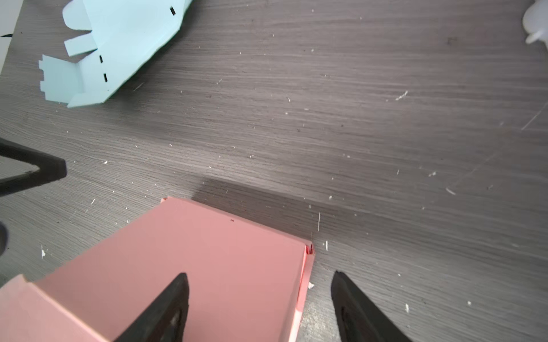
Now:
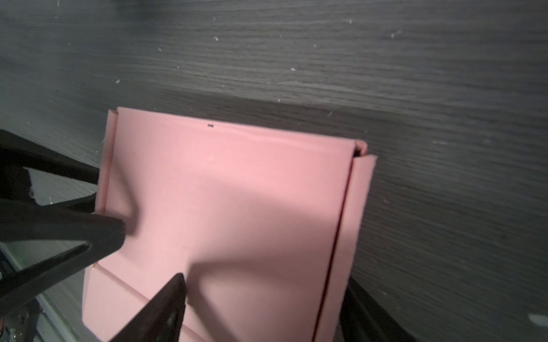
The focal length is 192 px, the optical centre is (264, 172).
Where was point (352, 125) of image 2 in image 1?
[242, 199]
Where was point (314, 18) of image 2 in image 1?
[225, 145]
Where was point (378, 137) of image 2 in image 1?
[252, 205]
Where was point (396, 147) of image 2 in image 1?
[259, 210]
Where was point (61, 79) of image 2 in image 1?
[65, 156]
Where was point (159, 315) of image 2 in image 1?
on the gripper
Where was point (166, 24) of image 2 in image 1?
[148, 133]
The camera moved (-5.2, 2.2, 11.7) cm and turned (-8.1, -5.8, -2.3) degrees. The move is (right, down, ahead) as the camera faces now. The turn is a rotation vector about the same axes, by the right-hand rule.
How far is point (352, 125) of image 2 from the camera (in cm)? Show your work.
Same point in image 1: (242, 199)
Lens distortion: small
Corrected for the turn = (242, 199) rotated by (8.1, 5.8, 2.3) degrees = (261, 171)
Disparity in x = 261 − 352 = -91 px
Pixels from centre = 261 − 264 = -3 px
Depth = (focal length × move right − pixels from centre × move ahead) / disparity = (192 × (-5.2) − (-3) × 11.7) / (-91) = (-998.4 − (-35.1)) / (-91) = -963.3 / (-91) = 10.6 cm
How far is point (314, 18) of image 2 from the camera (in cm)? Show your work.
Same point in image 1: (225, 145)
Lens distortion: small, but non-square pixels can throw off triangulation
Depth ≈ 11.6 cm
